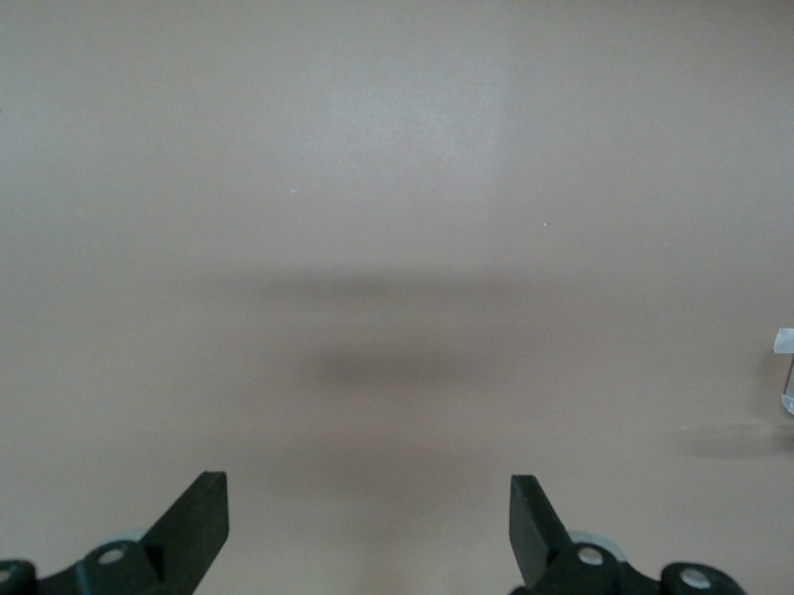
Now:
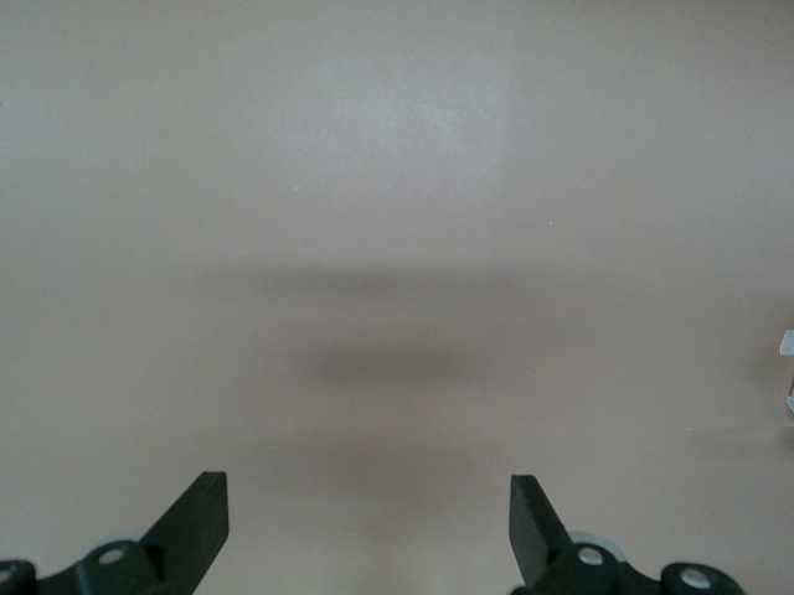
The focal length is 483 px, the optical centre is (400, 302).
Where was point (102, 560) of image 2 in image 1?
on the gripper
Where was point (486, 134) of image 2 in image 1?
[481, 136]
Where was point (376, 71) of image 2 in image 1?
[371, 75]
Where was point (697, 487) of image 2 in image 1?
[695, 486]
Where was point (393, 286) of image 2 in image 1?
[390, 287]
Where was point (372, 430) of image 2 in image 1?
[371, 431]
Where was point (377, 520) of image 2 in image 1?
[376, 520]
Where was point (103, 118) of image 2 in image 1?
[104, 123]
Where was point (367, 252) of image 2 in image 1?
[364, 253]
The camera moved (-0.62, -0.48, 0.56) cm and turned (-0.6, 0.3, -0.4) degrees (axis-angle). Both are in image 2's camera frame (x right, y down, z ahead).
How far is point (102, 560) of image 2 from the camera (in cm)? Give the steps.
Same point in image 1: it moves with the camera, so can't triangulate
Depth ≈ 10.2 cm
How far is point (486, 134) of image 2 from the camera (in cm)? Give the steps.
Same point in image 1: (481, 136)
Lens distortion: small
With the camera's turn undone = (481, 136) rotated by (0.6, -0.3, 0.4) degrees = (480, 131)
Disparity in x = 480 - 486 = -6 px, too small to triangulate
Depth ≈ 49.7 cm
